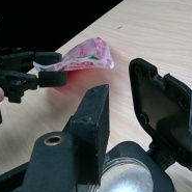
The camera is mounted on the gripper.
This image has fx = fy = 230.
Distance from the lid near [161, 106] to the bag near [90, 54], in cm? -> Around 27.1 centimetres, point to point.
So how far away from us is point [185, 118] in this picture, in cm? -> Somewhere near 13.6 centimetres.
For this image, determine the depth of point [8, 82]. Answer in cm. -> About 30.2 centimetres.
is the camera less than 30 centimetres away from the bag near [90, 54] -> No
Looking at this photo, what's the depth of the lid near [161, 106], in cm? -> About 15.9 centimetres.
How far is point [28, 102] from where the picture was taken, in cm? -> It's about 47.9 centimetres away.
